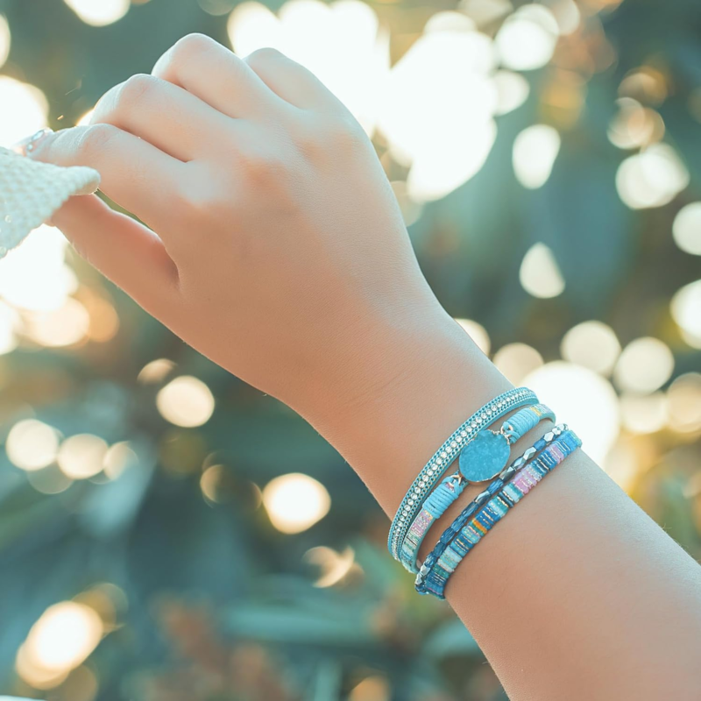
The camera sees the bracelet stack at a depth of 0.369 metres.
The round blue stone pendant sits 0.370 metres from the camera.
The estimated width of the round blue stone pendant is 0.018 metres.
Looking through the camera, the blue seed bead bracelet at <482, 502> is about 0.364 metres away.
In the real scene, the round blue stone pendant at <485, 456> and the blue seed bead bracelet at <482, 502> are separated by 0.015 metres, point to point.
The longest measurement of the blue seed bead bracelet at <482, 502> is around 0.066 metres.
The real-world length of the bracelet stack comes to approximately 0.065 metres.
